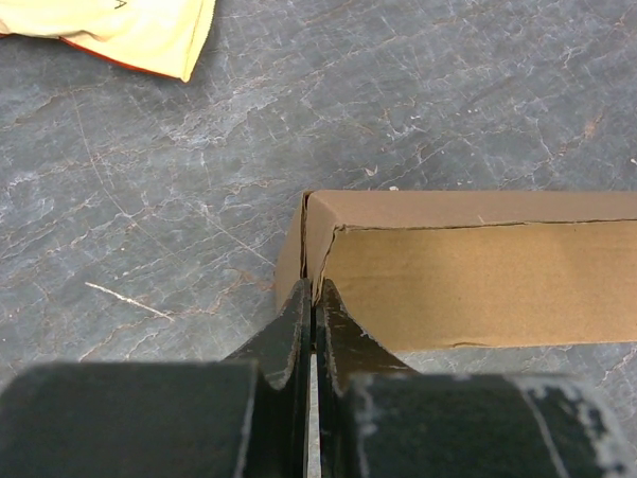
- Camera-to-spot at <2, 330> range?
- Its depth is about 288 mm.
- Calculate the distance from the spot at <57, 19> to the spot at <331, 338>.
- Approximately 345 mm.
- the spot at <156, 195> or the spot at <331, 338> nearer to camera
- Going with the spot at <331, 338>.
- Which is further off, the spot at <192, 113> or the spot at <509, 104>?
- Probably the spot at <509, 104>.
- From this vantage point, how far off is the spot at <57, 19>?
- Roughly 307 mm.
- Work out how far the spot at <201, 197> is from the camera's viewpoint.
- Roughly 334 mm.
- How much is the distance from the spot at <192, 113> to the spot at <201, 197>?
- Around 74 mm.
